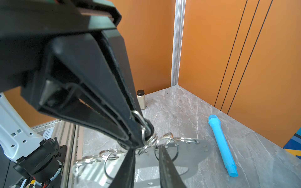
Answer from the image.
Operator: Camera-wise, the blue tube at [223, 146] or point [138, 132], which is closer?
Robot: point [138, 132]
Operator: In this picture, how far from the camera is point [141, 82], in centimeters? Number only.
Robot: 75.3
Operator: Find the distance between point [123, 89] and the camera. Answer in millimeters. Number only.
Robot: 74
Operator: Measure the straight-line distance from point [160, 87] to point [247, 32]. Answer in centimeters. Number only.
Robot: 55.3
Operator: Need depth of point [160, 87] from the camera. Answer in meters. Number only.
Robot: 0.851
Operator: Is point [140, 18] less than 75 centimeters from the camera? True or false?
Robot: true
